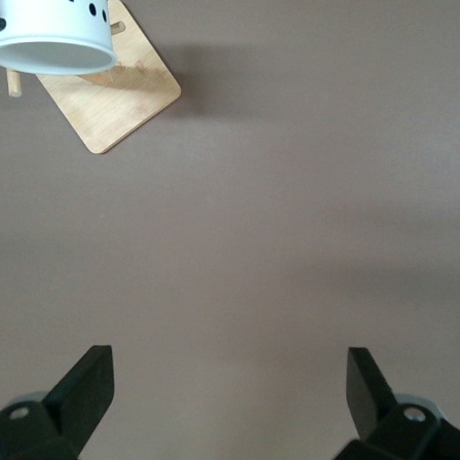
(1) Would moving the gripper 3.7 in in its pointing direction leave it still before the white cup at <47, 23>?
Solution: Yep
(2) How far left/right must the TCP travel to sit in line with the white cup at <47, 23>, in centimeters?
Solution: 13.9 left
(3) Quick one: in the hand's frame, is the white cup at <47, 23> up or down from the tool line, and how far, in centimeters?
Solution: 19.1 up
